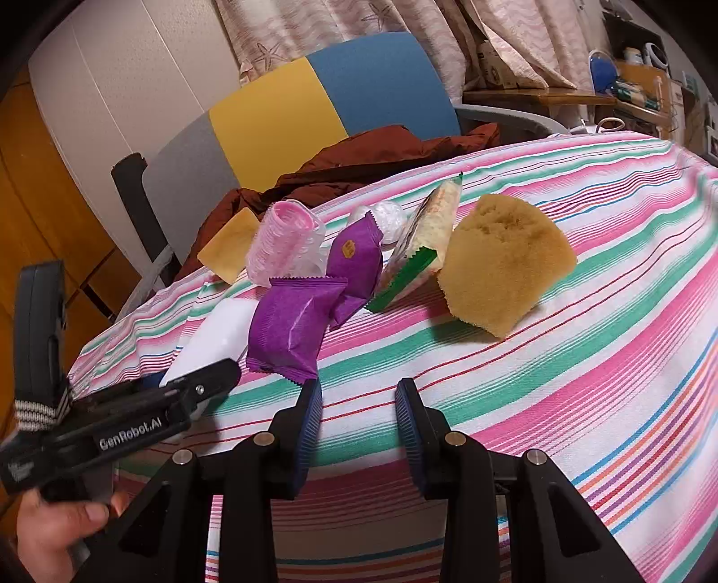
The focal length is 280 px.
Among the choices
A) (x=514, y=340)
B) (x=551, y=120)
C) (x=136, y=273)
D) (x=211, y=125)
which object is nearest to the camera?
(x=514, y=340)

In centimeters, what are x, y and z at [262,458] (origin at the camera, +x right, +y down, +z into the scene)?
(-2.7, 4.1, 6.9)

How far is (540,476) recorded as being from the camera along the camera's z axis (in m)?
0.06

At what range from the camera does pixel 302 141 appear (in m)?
0.73

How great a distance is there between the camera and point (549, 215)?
17.3 centimetres

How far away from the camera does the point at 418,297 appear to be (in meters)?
0.17

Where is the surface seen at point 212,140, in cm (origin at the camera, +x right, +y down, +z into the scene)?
(-48.3, -58.2, 69.6)

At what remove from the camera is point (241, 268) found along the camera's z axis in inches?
11.10

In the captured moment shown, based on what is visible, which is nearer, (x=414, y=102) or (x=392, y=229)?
(x=392, y=229)

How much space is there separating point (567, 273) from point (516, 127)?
660mm

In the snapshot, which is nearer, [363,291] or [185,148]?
[363,291]

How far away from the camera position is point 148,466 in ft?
0.47

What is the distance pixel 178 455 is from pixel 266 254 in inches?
6.05

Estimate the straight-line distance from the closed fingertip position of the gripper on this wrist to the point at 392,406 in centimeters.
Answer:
1.7

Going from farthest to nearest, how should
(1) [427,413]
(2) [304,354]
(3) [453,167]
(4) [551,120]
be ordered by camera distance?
(4) [551,120] → (3) [453,167] → (2) [304,354] → (1) [427,413]

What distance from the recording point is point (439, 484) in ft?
0.21

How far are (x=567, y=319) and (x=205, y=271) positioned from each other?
41.2 centimetres

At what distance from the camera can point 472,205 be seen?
8.65 inches

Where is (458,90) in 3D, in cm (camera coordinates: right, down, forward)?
(40.4, -89.1, 77.1)

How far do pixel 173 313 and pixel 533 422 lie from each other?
378 mm

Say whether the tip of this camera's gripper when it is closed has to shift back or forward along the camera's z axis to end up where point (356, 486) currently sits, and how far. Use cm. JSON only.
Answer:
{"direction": "back", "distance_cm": 2.8}

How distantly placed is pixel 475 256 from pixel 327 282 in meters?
0.08

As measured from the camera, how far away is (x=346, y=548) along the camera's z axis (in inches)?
3.20

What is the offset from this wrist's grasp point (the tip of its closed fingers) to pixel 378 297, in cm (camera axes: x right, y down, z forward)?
(1.1, -4.7, 3.3)

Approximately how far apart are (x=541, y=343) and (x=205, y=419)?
207 mm

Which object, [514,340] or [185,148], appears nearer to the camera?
[514,340]

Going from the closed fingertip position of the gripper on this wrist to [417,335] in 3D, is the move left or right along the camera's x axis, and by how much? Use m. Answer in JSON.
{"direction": "right", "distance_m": 0.032}
